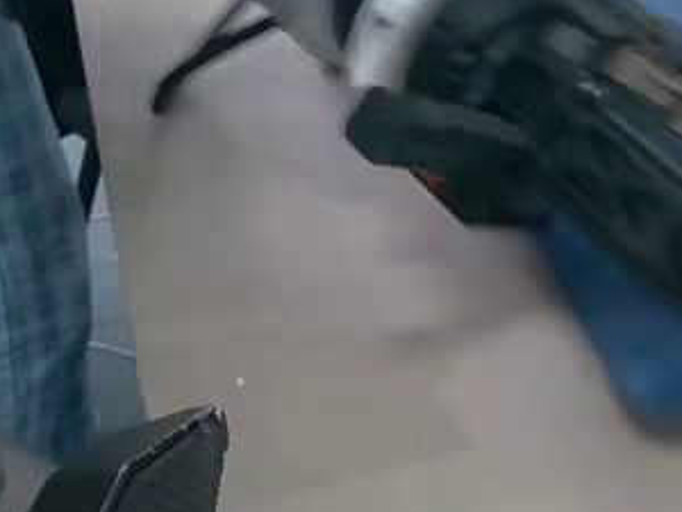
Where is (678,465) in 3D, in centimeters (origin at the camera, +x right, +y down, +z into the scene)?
(7.5, 4.6, 18.8)

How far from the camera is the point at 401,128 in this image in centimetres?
19.0

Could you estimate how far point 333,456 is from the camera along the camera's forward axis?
0.650 ft

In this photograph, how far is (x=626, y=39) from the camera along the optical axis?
0.628 feet

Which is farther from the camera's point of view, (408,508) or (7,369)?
(7,369)

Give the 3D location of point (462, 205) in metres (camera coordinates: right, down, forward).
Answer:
(0.030, -0.012, 0.215)

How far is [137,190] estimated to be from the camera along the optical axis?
0.29 metres

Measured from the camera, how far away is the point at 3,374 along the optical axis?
83.3 cm

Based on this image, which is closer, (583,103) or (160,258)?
(583,103)

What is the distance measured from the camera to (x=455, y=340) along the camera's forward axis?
230 mm

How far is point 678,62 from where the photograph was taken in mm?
206

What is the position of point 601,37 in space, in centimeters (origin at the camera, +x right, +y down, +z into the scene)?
(5.5, -4.6, 19.0)

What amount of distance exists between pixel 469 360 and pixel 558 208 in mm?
48

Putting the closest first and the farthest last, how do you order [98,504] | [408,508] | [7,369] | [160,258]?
1. [98,504]
2. [408,508]
3. [160,258]
4. [7,369]

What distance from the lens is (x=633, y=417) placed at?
0.20 m

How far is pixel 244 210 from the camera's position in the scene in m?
0.28

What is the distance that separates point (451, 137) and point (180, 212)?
0.12m

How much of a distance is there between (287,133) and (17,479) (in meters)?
0.21

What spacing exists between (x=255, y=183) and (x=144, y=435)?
0.21m

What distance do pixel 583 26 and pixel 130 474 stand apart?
0.15 m

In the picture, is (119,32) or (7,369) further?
(7,369)

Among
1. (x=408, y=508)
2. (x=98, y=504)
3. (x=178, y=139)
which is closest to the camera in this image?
(x=98, y=504)
